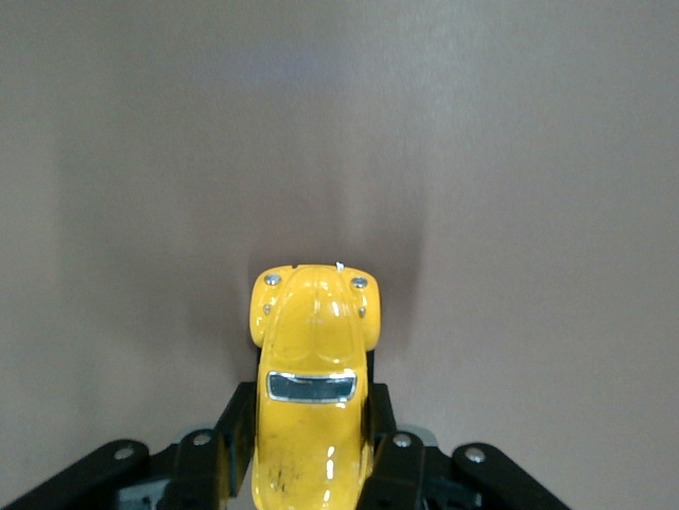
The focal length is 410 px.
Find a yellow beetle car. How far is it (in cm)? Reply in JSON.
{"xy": [314, 313], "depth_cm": 13.7}
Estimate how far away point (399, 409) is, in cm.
17.0
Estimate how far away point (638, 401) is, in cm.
17.2
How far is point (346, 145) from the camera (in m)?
0.158
